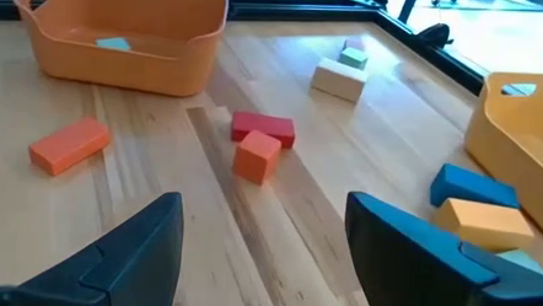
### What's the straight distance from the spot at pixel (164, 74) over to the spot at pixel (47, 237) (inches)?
Around 7.8 inches.

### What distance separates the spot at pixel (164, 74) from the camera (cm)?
Around 39.3 centimetres.

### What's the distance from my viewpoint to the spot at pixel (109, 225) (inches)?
Around 10.9 inches.

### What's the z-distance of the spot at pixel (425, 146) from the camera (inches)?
Around 17.8 inches.

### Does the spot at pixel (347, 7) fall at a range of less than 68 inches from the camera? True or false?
True.

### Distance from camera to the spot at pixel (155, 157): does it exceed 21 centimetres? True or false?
True.

